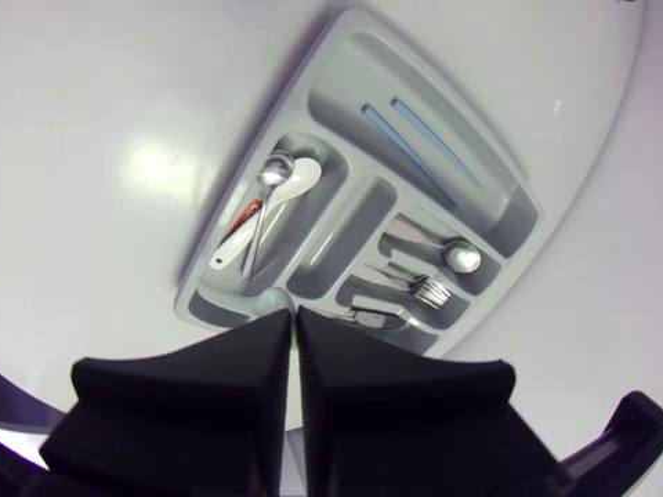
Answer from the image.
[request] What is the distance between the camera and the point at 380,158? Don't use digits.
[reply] Two hundred sixty-one millimetres.
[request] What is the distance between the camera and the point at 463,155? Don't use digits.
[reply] Three hundred six millimetres.
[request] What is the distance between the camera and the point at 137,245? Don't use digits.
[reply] Two hundred twenty-nine millimetres.
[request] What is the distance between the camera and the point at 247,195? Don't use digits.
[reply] Two hundred forty-one millimetres.
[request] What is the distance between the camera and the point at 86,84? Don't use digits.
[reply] One hundred forty millimetres.
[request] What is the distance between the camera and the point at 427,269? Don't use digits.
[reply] Three hundred sixty millimetres.
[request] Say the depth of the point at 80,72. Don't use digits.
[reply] One hundred thirty-three millimetres.
